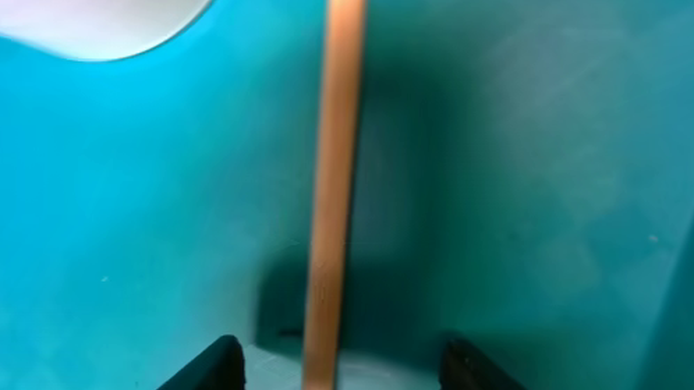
If the camera's axes are x forward, y left, z up, what are the coordinates of the white cup relative to the camera, in centimetres? [7.7, 4.3, 3.3]
